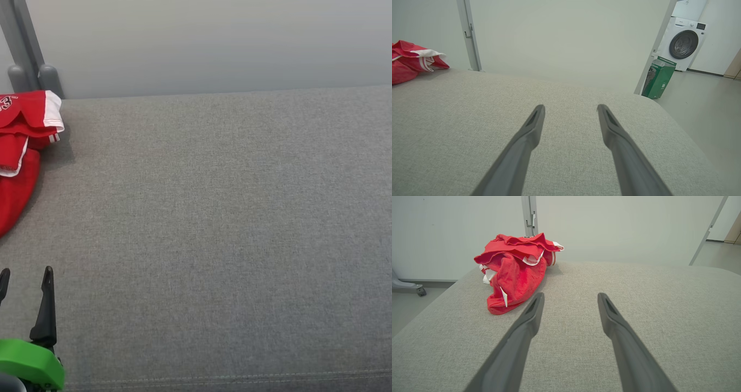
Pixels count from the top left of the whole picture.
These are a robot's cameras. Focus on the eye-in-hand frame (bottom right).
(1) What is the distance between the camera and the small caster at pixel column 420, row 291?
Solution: It's 84.7 cm away.
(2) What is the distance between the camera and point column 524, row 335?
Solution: It's 7.0 cm away.
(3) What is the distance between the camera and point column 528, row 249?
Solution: It's 28.9 cm away.
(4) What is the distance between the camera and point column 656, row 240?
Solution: It's 70.3 cm away.
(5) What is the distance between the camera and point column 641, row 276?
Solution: It's 38.2 cm away.
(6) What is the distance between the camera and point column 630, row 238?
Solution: It's 69.9 cm away.
